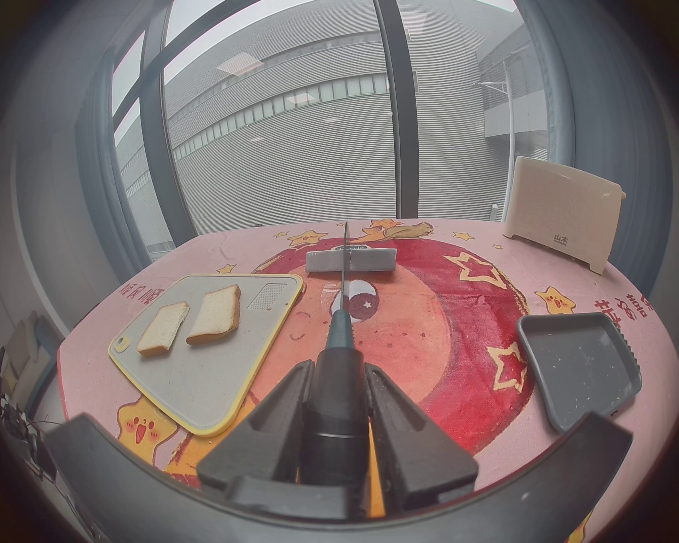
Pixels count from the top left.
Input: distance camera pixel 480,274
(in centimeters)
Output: Maybe 20.3 cm.
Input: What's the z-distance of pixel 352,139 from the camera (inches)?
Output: Depth: 25.6 in.
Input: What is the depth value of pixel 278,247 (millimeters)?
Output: 354 mm, roughly.
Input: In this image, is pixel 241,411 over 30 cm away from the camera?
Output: No.
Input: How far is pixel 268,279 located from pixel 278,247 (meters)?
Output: approx 0.124 m
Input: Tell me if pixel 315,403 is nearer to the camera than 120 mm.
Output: Yes.
